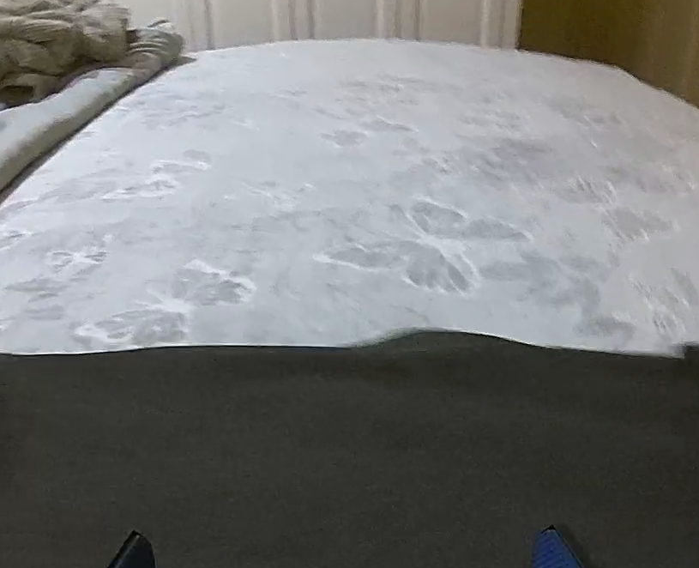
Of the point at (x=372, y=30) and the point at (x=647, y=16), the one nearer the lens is the point at (x=372, y=30).
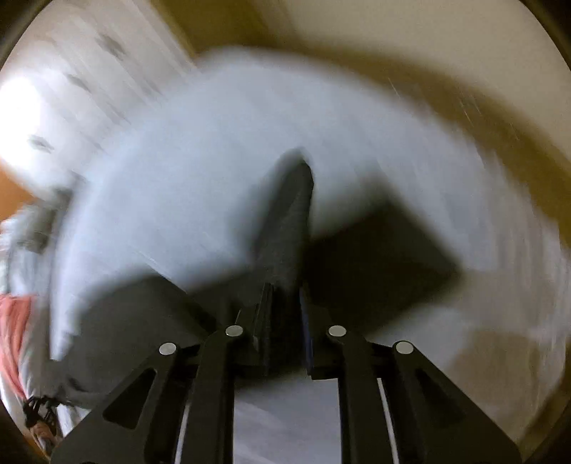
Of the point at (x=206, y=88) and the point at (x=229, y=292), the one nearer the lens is the point at (x=229, y=292).
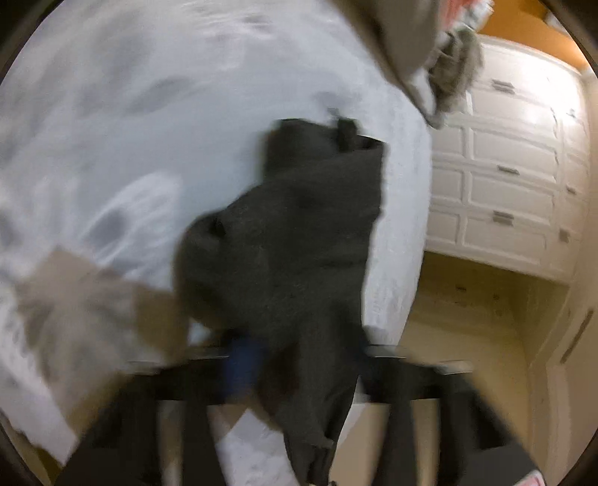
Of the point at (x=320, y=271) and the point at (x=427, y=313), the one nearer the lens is the point at (x=320, y=271).
